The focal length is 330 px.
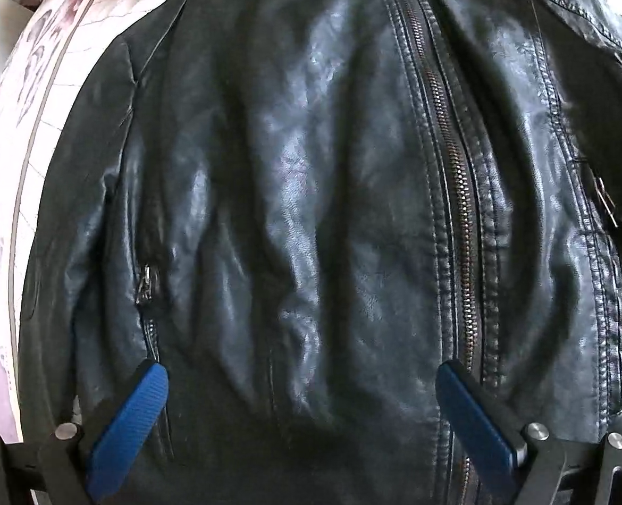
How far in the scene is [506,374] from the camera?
0.118m

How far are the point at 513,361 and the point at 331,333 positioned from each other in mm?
86

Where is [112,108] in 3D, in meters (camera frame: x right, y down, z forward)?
(-0.163, -0.121, 0.213)

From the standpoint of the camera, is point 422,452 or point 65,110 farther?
point 65,110

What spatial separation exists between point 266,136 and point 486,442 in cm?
16.5

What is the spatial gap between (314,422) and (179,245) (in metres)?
0.123

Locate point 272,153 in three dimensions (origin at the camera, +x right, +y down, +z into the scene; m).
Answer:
(-0.019, -0.051, 0.161)

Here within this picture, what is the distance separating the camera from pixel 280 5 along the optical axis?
0.181 meters

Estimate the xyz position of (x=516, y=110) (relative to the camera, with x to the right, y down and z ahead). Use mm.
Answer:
(108, -75, 133)

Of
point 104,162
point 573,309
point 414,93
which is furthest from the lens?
point 104,162

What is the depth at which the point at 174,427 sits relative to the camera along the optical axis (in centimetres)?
16.6

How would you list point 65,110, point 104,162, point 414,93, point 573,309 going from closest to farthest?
point 573,309 → point 414,93 → point 104,162 → point 65,110

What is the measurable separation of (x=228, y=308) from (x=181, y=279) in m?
0.037

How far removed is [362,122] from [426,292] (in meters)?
0.089

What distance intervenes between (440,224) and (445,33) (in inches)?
4.89

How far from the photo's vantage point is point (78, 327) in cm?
19.2

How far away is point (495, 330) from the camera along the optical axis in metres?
0.125

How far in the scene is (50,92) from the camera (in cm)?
29.9

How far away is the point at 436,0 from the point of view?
153 millimetres

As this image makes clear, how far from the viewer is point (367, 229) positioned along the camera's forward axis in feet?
0.476

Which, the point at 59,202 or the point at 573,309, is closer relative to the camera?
the point at 573,309

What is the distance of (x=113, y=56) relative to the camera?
0.758 ft

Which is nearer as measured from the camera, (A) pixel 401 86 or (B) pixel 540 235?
(B) pixel 540 235
